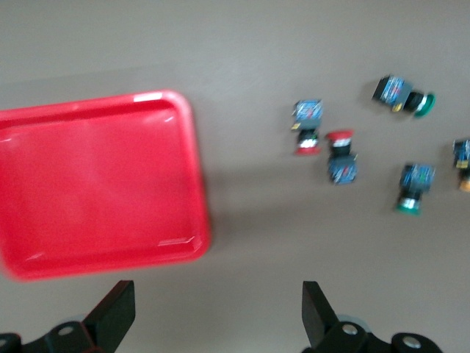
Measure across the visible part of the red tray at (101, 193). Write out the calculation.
Physical size ≈ 27.4 cm
Edges: (87, 100), (108, 269)
Size in the image = √((108 - 87)² + (269 - 100)²) = 170 px
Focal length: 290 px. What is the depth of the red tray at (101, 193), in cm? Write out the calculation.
Distance = focal length × physical size / size in the image = 290 × 27.4 / 170 = 46.7 cm
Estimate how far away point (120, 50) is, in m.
0.417
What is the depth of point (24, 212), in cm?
47.0
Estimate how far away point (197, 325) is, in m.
0.529
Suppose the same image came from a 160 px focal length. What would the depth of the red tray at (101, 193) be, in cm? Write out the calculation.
Distance = focal length × physical size / size in the image = 160 × 27.4 / 170 = 25.8 cm
